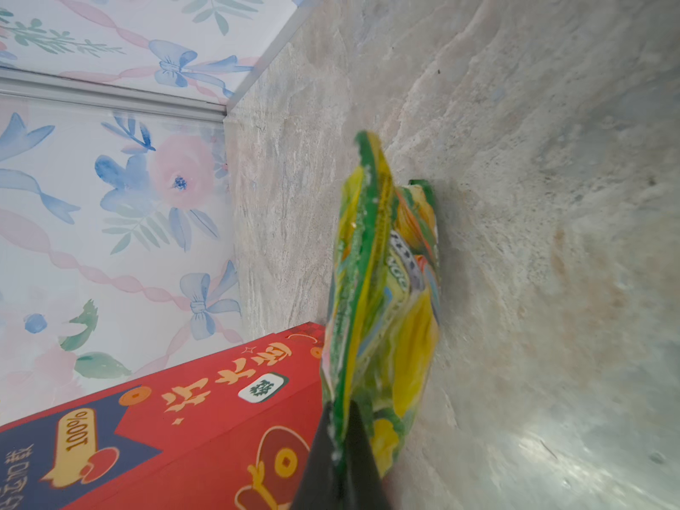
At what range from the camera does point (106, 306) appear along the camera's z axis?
1.777 feet

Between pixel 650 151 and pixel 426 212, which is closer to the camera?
pixel 650 151

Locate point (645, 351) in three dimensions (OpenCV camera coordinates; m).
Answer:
(0.127, 0.038, 0.119)

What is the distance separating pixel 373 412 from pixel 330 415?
20 millimetres

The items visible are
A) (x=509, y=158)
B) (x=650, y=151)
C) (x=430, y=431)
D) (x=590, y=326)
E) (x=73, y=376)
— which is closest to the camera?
(x=650, y=151)

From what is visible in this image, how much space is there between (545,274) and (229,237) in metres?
0.640

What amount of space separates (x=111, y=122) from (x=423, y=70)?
607mm

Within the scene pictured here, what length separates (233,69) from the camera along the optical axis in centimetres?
47.5

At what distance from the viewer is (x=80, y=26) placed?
0.361 meters

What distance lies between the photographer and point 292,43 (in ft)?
1.067

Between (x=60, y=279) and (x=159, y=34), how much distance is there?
42.3 cm

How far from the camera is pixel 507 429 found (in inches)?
6.69

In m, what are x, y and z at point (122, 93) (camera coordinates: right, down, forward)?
(-0.395, -0.276, 0.518)

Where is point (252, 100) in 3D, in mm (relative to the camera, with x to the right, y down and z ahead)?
(-133, -221, 436)

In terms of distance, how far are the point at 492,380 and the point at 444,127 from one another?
0.150 meters

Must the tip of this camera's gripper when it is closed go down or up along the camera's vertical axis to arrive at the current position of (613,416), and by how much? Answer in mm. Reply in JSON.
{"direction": "down", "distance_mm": 18}

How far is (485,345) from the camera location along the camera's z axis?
17.5cm

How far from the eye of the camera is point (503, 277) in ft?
0.532

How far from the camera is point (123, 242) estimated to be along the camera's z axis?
1.820 feet

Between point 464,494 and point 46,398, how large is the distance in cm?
67.1

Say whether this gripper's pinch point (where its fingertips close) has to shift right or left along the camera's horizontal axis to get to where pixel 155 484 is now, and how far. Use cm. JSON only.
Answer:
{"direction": "left", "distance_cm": 9.6}

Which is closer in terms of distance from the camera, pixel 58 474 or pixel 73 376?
pixel 58 474

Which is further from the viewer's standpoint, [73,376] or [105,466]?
[73,376]

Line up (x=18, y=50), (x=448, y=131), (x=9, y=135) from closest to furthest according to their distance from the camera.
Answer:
(x=448, y=131) < (x=18, y=50) < (x=9, y=135)

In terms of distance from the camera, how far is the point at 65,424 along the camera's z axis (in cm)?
18.9

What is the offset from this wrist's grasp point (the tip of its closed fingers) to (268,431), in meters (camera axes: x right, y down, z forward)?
(-0.045, 0.057, 0.091)

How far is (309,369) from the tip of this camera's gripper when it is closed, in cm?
14.9
